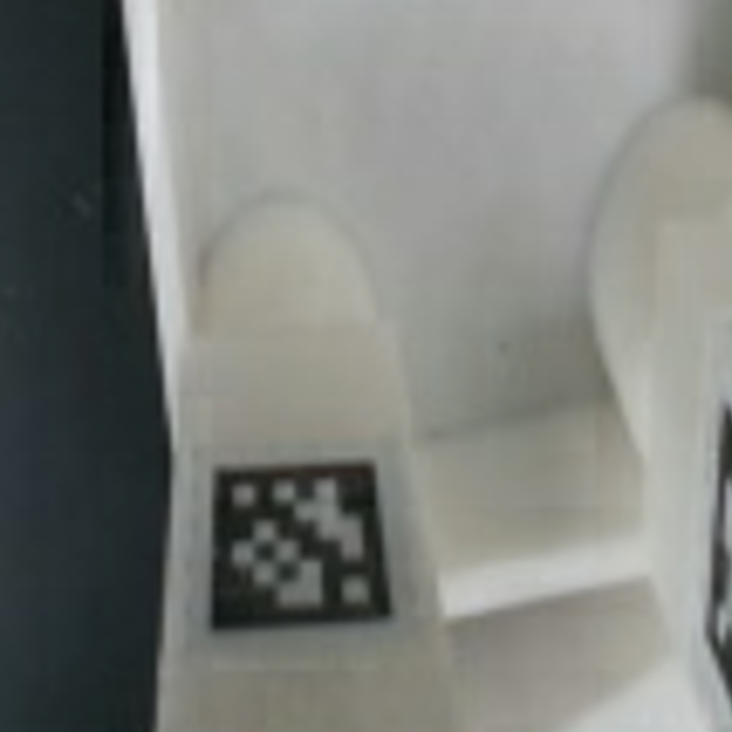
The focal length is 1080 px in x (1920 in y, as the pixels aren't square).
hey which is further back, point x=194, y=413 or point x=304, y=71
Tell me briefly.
Point x=304, y=71 is further away.
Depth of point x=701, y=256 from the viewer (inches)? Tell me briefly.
About 6.1 inches from the camera.
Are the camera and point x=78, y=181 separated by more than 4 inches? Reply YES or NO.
YES
